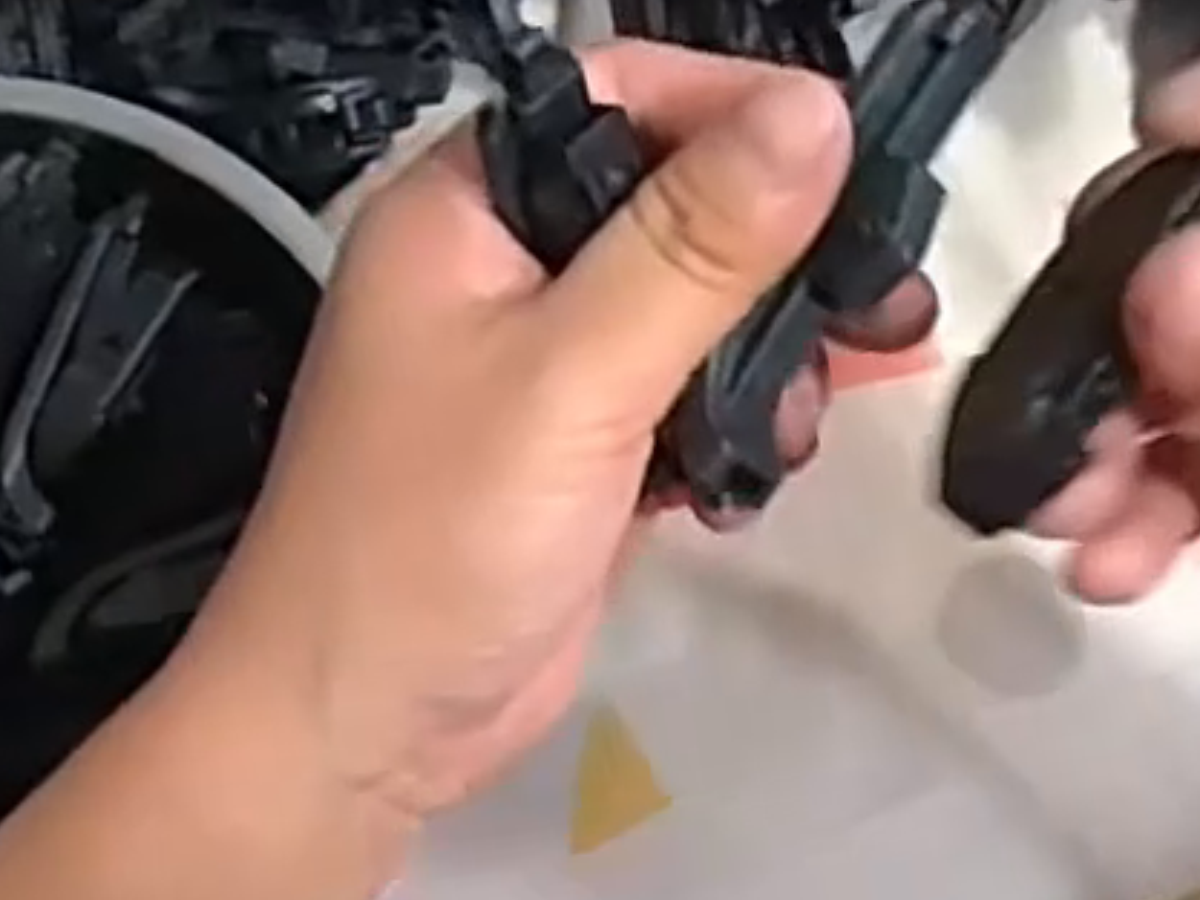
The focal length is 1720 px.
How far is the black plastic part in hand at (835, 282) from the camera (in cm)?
23.1
